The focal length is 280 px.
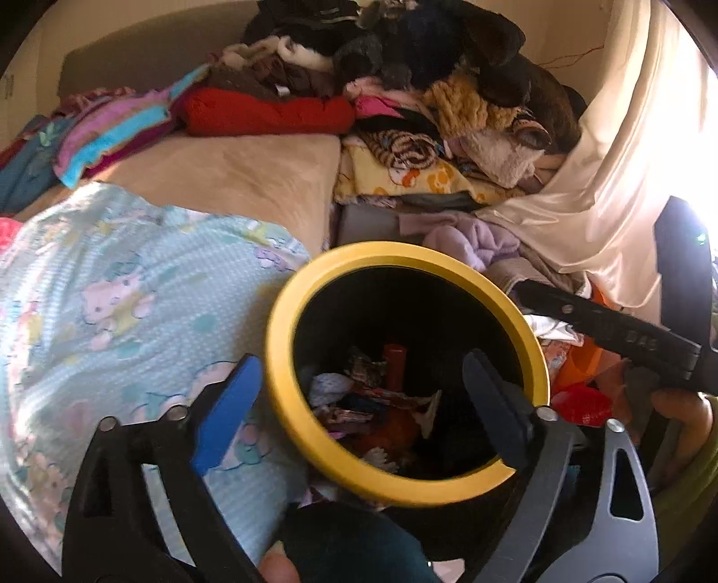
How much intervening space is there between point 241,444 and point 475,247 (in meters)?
0.61

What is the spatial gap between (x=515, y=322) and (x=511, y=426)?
0.787 feet

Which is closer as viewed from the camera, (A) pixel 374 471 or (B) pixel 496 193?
(A) pixel 374 471

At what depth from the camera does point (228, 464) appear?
149mm

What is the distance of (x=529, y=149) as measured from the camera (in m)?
0.64

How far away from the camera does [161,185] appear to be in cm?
38.8

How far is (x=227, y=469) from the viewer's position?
0.15 metres

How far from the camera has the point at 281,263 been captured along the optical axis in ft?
1.03

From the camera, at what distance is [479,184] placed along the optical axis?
0.79 metres

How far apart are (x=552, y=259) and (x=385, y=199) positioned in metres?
0.53

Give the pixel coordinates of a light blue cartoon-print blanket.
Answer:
(112, 305)

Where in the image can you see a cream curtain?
(628,157)

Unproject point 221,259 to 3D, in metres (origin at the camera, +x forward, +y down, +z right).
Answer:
(0.270, -0.028, -0.146)

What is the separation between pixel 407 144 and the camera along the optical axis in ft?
2.34

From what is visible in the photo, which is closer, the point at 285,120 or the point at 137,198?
the point at 137,198

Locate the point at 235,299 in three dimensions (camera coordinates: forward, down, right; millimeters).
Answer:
(246, 13, -117)

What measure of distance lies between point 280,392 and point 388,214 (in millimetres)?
738

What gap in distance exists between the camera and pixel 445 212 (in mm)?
779

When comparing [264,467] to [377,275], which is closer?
[264,467]
